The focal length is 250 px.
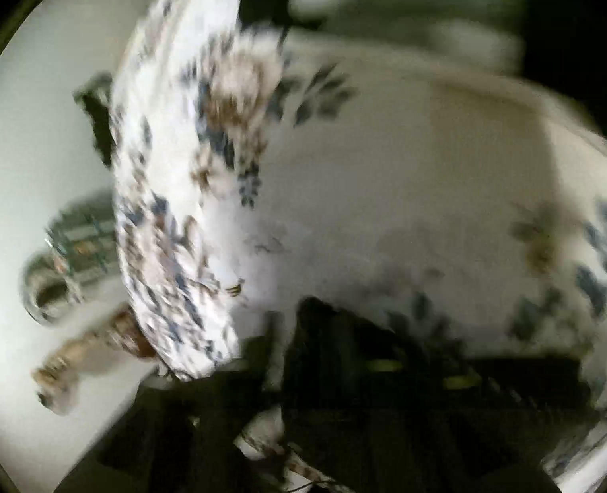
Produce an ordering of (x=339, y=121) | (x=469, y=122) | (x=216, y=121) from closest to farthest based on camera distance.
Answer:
(x=469, y=122) < (x=339, y=121) < (x=216, y=121)

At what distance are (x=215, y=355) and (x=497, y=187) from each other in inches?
17.24

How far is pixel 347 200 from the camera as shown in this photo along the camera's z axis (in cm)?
18.3

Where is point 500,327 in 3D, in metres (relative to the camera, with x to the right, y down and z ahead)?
(0.148, 0.060, 0.132)

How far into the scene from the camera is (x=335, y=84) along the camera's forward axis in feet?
0.518

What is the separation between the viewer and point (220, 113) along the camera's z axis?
22.9 cm

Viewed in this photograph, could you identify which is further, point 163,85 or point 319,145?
point 163,85

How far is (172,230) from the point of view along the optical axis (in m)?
0.341

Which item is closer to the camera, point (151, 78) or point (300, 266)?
point (300, 266)

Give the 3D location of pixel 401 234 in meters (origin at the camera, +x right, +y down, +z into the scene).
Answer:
(0.070, -0.009, 0.165)

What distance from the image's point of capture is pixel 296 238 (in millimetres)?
218

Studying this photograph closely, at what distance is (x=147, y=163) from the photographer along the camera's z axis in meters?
0.350

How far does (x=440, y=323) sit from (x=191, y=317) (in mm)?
374

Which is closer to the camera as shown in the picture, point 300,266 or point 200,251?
point 300,266

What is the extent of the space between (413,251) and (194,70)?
33.6cm

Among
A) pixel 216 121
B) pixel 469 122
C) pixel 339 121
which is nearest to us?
pixel 469 122

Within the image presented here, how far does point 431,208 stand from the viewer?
5.84 inches

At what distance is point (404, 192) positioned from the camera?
15.7cm

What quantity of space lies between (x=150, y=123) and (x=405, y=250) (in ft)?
1.409

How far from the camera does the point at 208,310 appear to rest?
0.338m

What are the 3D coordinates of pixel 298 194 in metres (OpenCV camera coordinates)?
(-0.005, -0.044, 0.205)

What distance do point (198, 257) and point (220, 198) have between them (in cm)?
10.1

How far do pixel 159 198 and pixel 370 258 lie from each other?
0.341 metres
